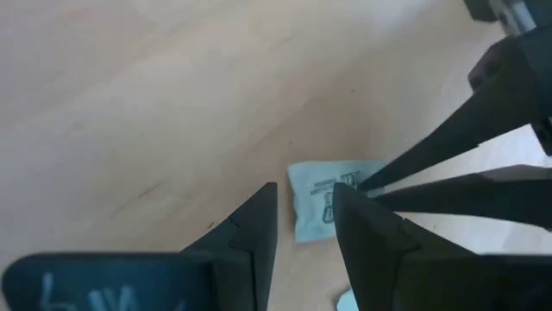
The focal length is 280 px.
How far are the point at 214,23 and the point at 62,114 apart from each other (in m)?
0.060

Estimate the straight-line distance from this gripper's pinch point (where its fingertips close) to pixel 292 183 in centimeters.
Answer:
1.3

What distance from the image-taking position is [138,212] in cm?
8.7

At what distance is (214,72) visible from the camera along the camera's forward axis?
0.343ft

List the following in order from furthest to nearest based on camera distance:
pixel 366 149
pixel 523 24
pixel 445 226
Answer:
pixel 445 226 > pixel 366 149 > pixel 523 24

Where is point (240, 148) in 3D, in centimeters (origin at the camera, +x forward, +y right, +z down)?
(10.8, -1.4, -0.2)

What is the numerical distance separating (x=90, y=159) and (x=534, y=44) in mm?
142

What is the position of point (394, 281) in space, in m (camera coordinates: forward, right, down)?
(0.062, 0.026, 0.029)

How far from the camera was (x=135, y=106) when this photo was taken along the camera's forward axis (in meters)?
0.089

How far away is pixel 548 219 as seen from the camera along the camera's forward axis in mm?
94

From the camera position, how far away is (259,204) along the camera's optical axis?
8.5cm

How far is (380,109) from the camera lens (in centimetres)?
15.4

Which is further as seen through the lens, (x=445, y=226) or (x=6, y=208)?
(x=445, y=226)

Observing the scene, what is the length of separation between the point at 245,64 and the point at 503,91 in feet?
0.306

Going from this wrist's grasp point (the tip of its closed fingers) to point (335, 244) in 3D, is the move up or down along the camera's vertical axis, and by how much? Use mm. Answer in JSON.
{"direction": "down", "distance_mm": 25}

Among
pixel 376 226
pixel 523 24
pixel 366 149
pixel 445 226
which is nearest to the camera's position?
pixel 376 226

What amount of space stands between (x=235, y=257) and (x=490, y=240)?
236 mm

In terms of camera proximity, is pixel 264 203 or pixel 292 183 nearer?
pixel 264 203

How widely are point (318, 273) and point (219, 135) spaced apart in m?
0.076

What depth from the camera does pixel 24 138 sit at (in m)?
0.074

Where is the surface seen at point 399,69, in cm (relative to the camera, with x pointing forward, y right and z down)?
(16.5, 7.4, -5.0)

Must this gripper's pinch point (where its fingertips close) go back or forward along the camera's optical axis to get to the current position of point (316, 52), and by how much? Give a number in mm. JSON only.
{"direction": "forward", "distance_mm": 23}

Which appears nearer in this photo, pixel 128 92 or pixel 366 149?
pixel 128 92

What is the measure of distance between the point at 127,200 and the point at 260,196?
0.137 ft

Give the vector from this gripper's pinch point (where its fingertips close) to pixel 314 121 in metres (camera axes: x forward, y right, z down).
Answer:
(0.019, 0.007, -0.033)

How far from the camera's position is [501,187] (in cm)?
9.9

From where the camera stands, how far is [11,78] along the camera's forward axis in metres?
0.073
